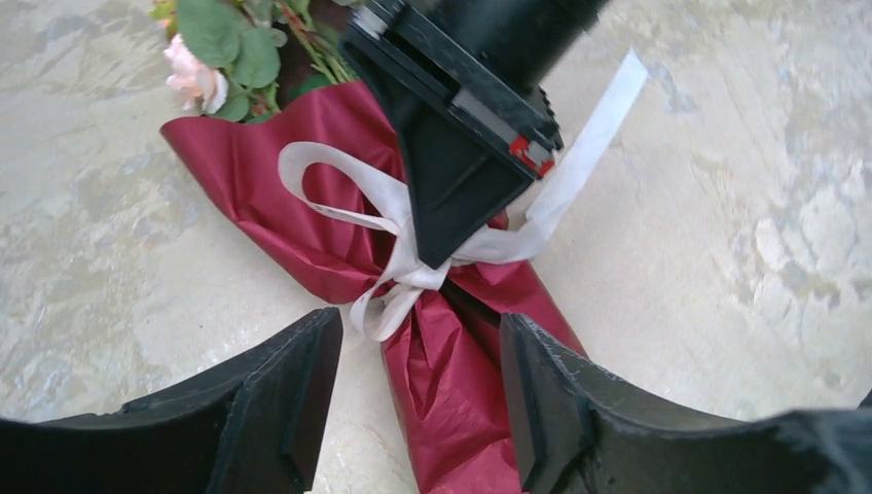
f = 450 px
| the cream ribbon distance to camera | 252 mm |
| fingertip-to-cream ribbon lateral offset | right: 37 mm |
